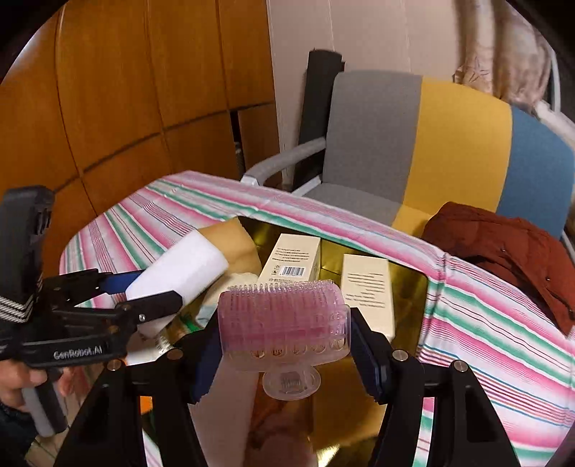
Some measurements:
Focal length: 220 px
(1) How far into the scene is the sponge at x=180, y=273, counting from the camera?
Solution: about 16 centimetres
(2) What distance is the brush at x=284, y=323 from the camera at?
Solution: about 10 centimetres
(3) does the camera sit more than 100 centimetres from the chair at x=424, y=144
Solution: no
(4) depth from camera for pixel x=254, y=229
Solution: about 31 centimetres
(5) Give an estimate of the distance between the chair at x=424, y=144 and the sponge at x=180, y=273.
Solution: about 84 centimetres
(6) By how much does the camera's distance to pixel x=332, y=168 exceed its distance to pixel x=313, y=312?
Solution: about 80 centimetres
(7) Give me the range from the camera to pixel x=321, y=92.
Solution: about 83 centimetres
